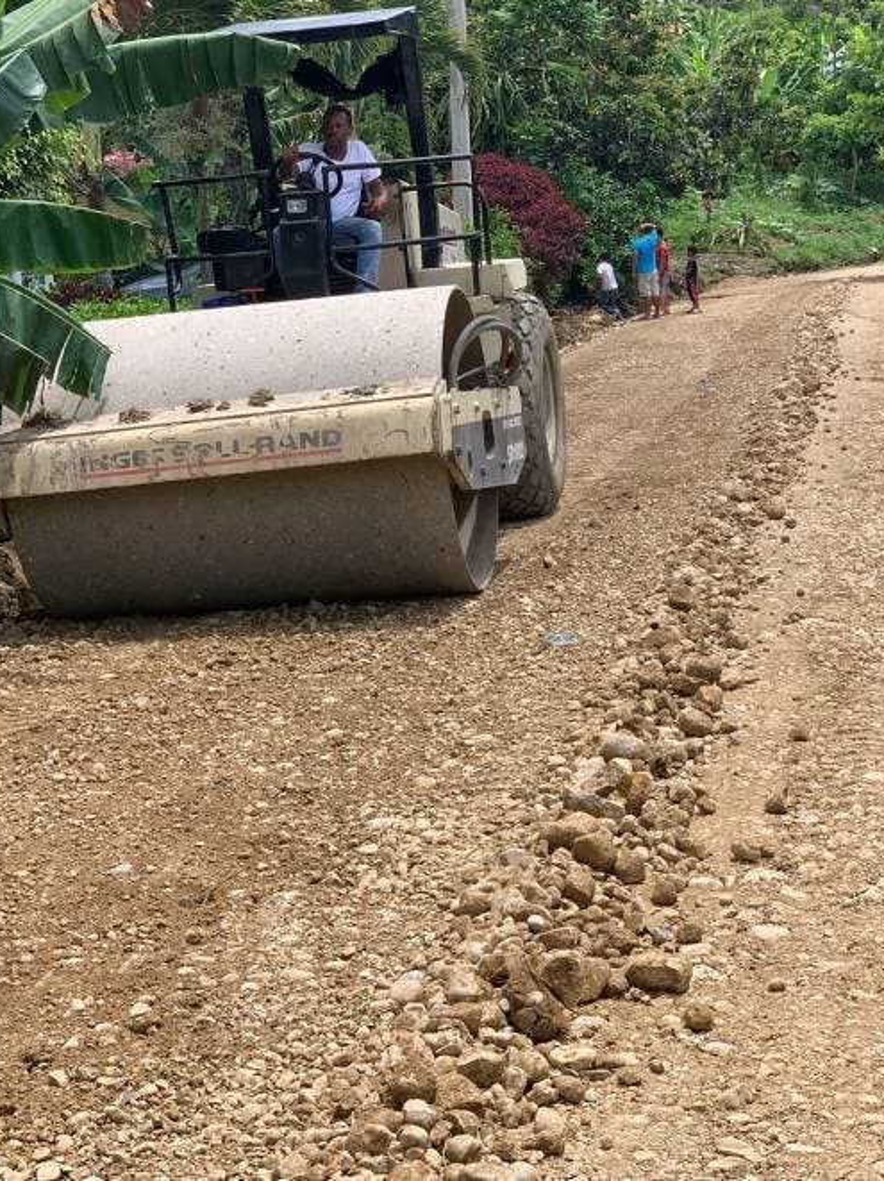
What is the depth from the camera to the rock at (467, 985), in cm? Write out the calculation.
Opposite edges: (443, 986), (485, 985)
True size across the line of sight ≈ 10.1 cm
Size in pixels = sqrt((485 - 443)^2 + (986 - 985)^2) = 42 px
Focal length ≈ 1810 px
Depth = focal length * true size / size in pixels = 1810 * 10.1 / 42 = 435.3 cm
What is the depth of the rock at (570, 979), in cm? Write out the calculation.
Opposite edges: (538, 975), (611, 975)
True size across the line of sight ≈ 17.9 cm
Size in pixels = 611 - 538 = 73 px
Depth = focal length * true size / size in pixels = 1810 * 17.9 / 73 = 443.8 cm
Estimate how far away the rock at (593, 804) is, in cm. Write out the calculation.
Opposite edges: (561, 799), (626, 813)
True size across the line of sight ≈ 20.0 cm
Size in pixels = sqrt((626 - 561)^2 + (813 - 799)^2) = 66 px
Depth = focal length * true size / size in pixels = 1810 * 20.0 / 66 = 548.5 cm
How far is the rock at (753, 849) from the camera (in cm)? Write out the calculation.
Opposite edges: (729, 852), (776, 848)
True size across the line of sight ≈ 13.7 cm
Size in pixels = sqrt((776 - 729)^2 + (852 - 848)^2) = 47 px
Depth = focal length * true size / size in pixels = 1810 * 13.7 / 47 = 527.6 cm
